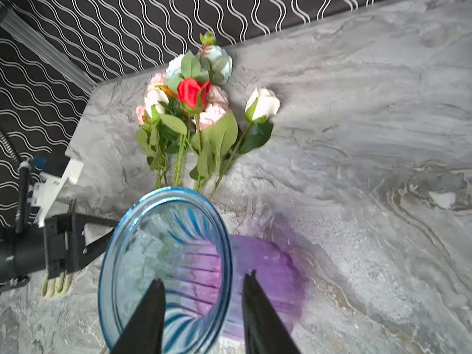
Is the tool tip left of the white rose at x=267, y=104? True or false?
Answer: True.
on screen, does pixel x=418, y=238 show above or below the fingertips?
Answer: Above.
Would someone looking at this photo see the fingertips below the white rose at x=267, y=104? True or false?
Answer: True.
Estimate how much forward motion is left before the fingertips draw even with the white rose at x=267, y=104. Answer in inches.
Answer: About 12.4 inches.
